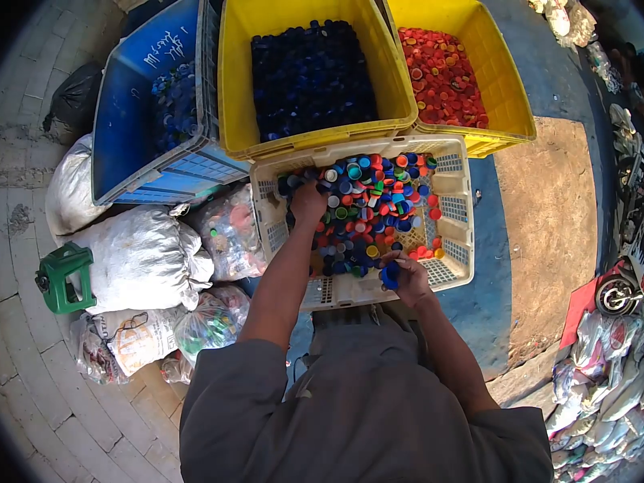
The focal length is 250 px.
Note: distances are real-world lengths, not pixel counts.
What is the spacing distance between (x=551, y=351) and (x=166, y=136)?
9.561ft

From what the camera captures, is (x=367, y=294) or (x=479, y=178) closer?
(x=367, y=294)

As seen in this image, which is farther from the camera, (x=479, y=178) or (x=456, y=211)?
(x=479, y=178)

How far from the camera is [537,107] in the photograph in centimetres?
117.9

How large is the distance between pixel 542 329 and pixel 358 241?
1887mm

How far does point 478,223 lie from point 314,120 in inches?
46.48

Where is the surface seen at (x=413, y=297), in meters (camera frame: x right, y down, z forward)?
(0.189, 0.117, 0.478)

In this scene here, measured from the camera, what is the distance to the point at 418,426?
7.60 inches

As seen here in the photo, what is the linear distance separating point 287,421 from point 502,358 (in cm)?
192.3

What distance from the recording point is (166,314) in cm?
111.3

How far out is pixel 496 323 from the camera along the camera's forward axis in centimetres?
130.9

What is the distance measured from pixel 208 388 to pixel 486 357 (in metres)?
1.84

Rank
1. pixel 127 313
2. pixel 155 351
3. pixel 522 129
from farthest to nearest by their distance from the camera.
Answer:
pixel 155 351 > pixel 127 313 > pixel 522 129

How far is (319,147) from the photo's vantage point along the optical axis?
19.12 inches

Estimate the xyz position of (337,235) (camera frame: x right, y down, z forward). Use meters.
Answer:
(0.042, -0.015, 0.657)

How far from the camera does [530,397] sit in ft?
4.53

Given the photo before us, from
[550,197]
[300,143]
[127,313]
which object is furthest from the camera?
[550,197]

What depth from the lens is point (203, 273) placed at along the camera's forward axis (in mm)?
1037

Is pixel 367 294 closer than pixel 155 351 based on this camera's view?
Yes

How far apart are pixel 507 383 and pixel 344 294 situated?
2024 millimetres

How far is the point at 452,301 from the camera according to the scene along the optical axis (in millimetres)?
1318

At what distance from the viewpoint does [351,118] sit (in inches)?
26.88

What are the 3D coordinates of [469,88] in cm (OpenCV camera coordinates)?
(56.9, -60.9, 70.1)
